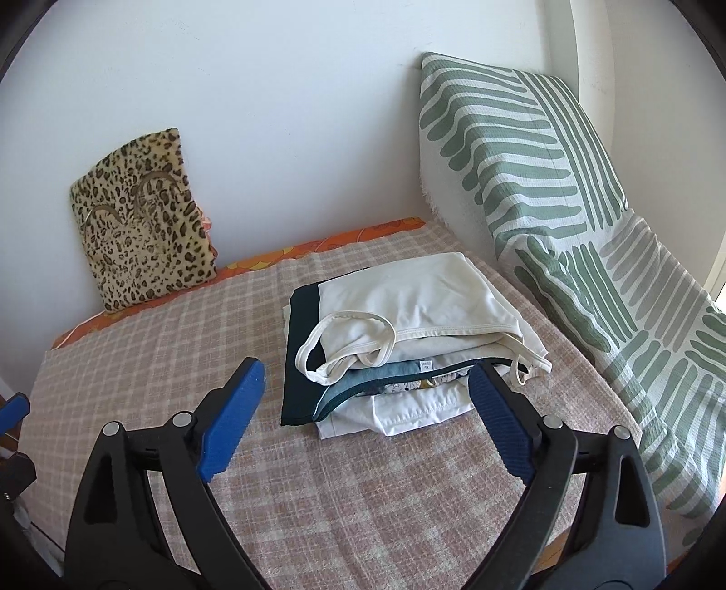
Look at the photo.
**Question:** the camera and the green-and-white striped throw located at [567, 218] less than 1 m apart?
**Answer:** Yes.

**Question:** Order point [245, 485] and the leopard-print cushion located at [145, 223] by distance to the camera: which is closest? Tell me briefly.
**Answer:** Point [245, 485] is closest.

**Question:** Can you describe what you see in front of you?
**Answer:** I see a stack of folded fabric items with a cream one on top, resting on a checked cover, with a leopard-print cushion against the wall on the left and a green-and-white patterned throw on the right.

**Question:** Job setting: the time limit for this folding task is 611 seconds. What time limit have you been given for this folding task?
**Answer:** 611 seconds.

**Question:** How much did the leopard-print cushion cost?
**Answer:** I can't tell its price from the photo.

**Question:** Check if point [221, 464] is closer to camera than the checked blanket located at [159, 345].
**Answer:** Yes.

